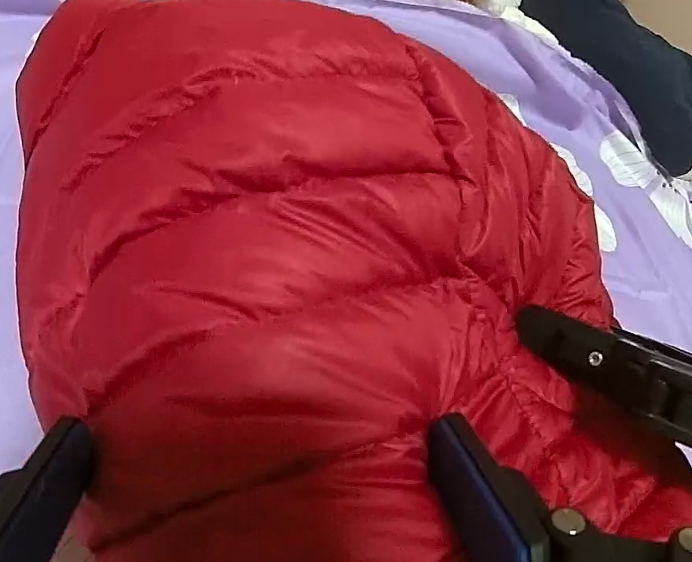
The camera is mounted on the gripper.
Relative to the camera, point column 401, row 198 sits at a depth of 12 centimeters.
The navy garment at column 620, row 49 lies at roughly 47 centimeters from the camera.
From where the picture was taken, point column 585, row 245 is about 20 centimeters away.
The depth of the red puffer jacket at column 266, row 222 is 10 centimeters.
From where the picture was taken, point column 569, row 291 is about 19 centimeters away.
